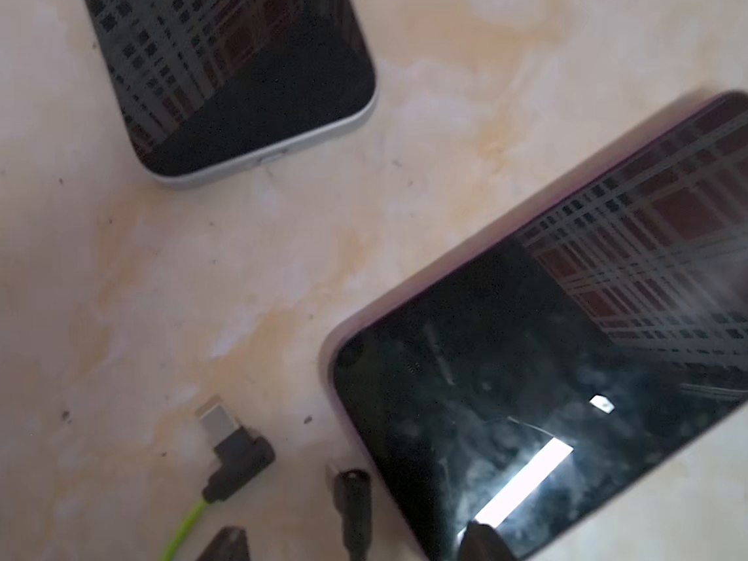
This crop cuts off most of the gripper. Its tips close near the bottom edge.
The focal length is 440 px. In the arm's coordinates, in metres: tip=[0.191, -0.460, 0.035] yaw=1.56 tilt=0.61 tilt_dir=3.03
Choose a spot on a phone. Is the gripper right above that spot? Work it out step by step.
Phone: pixel (230, 35)
Where the gripper would land: (348, 520)
Offset right in the picture ≈ -0.032 m
Offset up in the picture ≈ 0.122 m
Picture right, in the arm's axes = (cos(yaw), sin(yaw)) = (cos(1.56), sin(1.56)) = (0.011, 1.000)
Picture up, in the arm's axes = (-sin(yaw), cos(yaw)) = (-1.000, 0.011)
Move = offset right × picture right + offset up × picture up = -0.032 × (0.011, 1.000) + 0.122 × (-1.000, 0.011) = (-0.122, -0.031) m
Target = tip + move = (0.191, -0.460) + (-0.122, -0.031) = (0.069, -0.491) m
Length of the move = √((-0.122)² + (-0.031)²) = 0.126 m
Lined up (within 0.02 m)? 0.126 ≥ 0.02, so no
